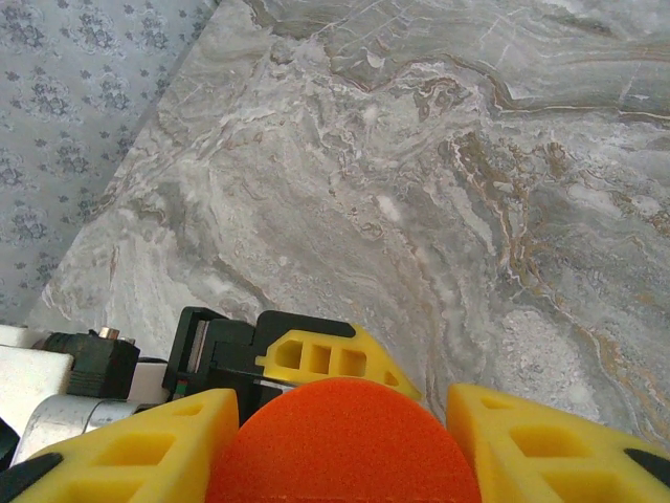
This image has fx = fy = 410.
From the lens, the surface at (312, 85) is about 0.469 metres away.
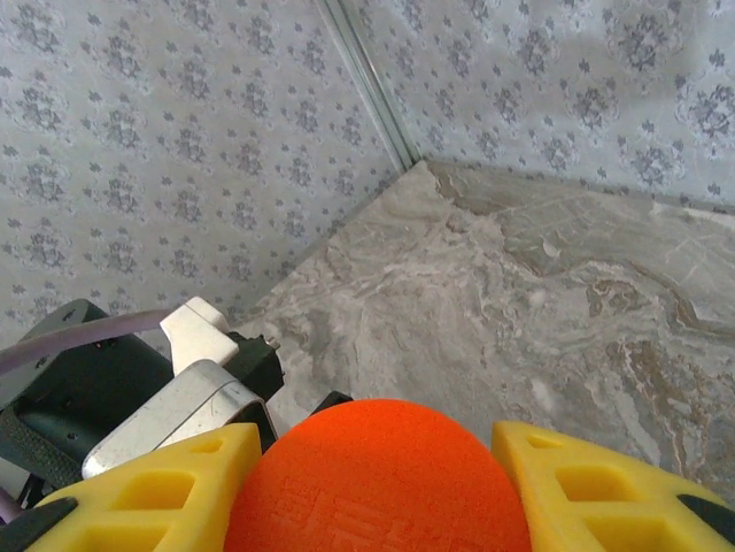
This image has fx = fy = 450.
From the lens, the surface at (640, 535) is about 0.059 metres away.
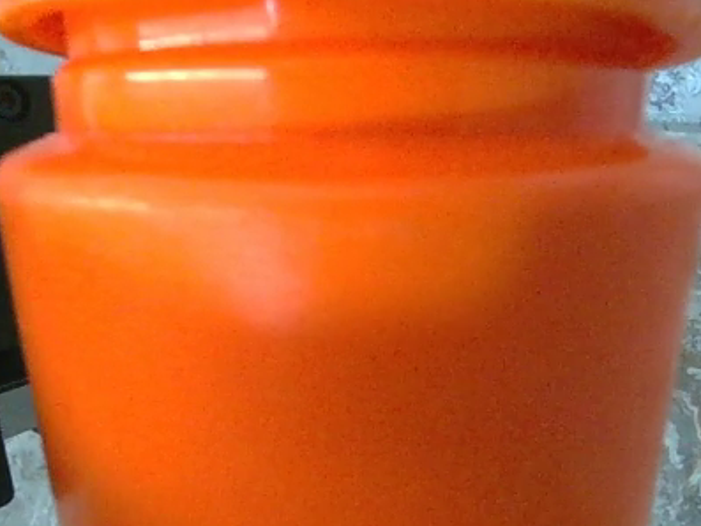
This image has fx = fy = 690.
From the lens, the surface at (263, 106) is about 0.043 metres away.
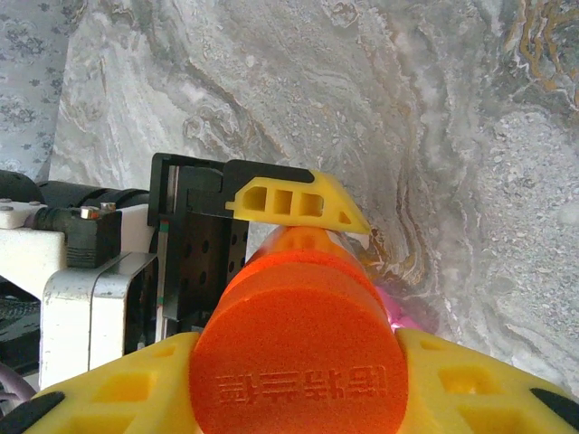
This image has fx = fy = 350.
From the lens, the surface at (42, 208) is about 0.110 metres away.
